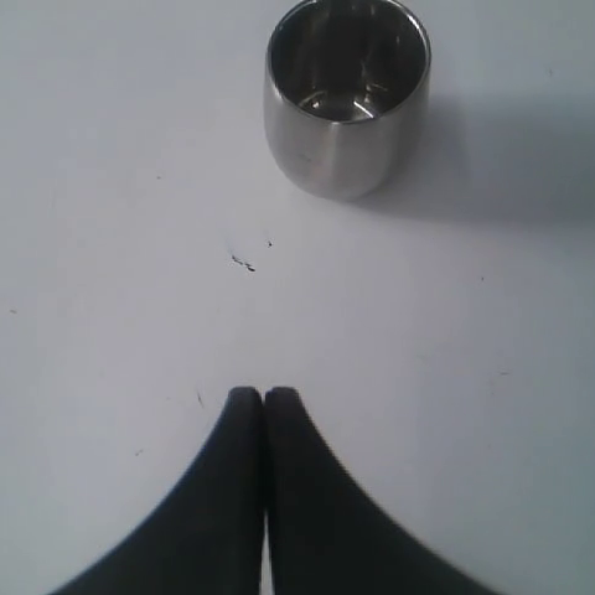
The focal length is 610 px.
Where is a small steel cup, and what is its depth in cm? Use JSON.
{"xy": [347, 61], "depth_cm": 29.8}
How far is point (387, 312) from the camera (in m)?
0.292
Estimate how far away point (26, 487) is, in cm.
27.5
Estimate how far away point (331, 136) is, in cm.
25.3
